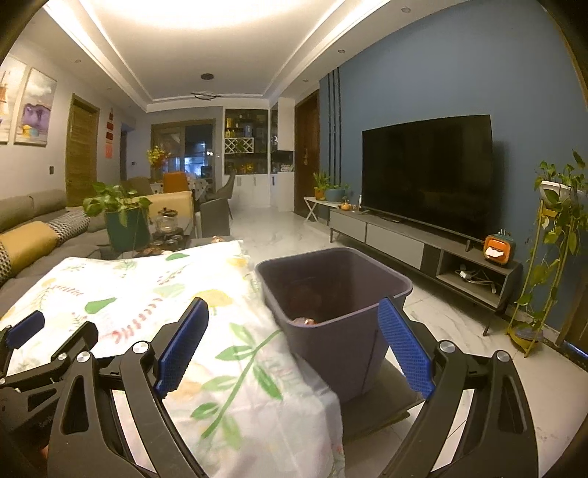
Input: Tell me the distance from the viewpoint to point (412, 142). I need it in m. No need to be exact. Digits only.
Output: 1.5
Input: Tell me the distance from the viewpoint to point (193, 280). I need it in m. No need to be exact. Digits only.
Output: 0.4
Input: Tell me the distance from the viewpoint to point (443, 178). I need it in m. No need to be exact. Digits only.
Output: 1.3
